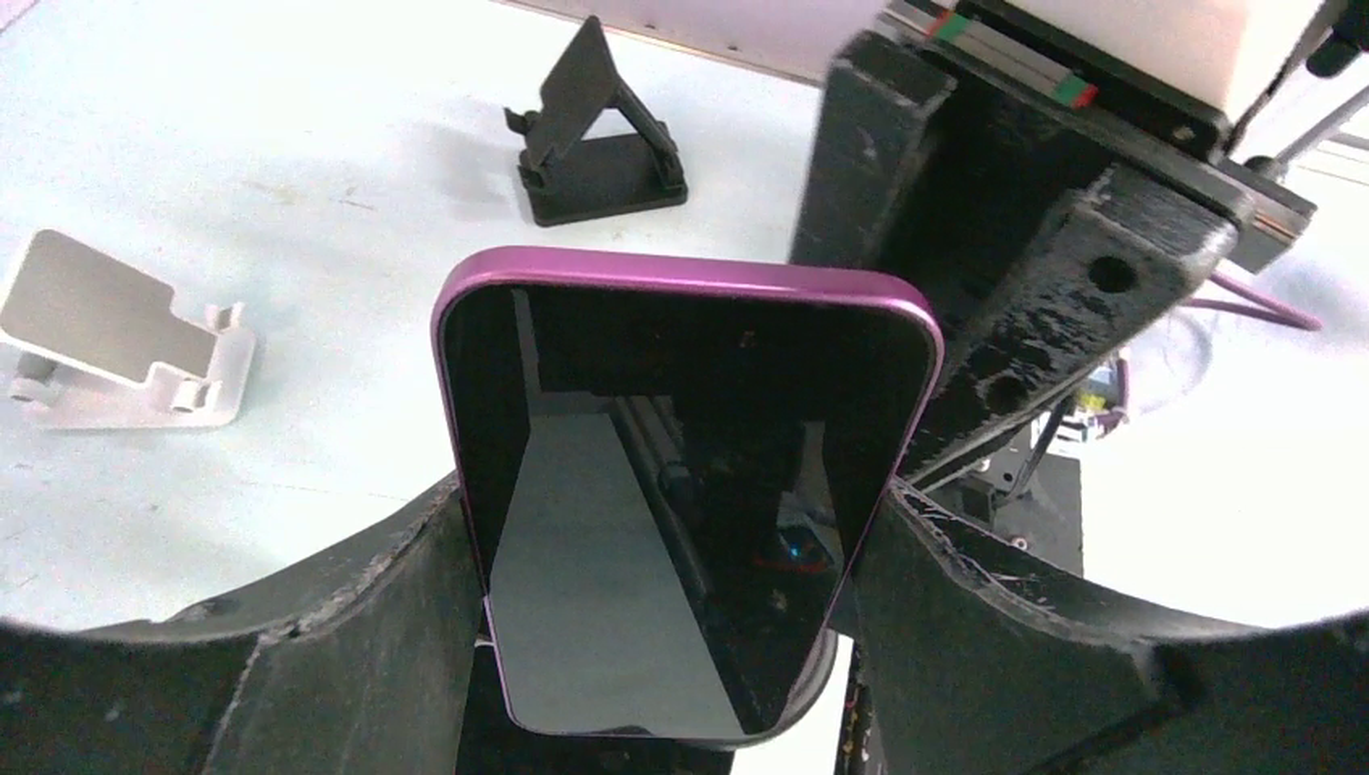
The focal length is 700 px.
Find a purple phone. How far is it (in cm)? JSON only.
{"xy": [686, 394], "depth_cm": 10.1}
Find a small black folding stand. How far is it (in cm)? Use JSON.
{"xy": [606, 176], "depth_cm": 51.0}
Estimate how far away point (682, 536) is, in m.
0.122
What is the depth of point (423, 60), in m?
0.556
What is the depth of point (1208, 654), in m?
0.043
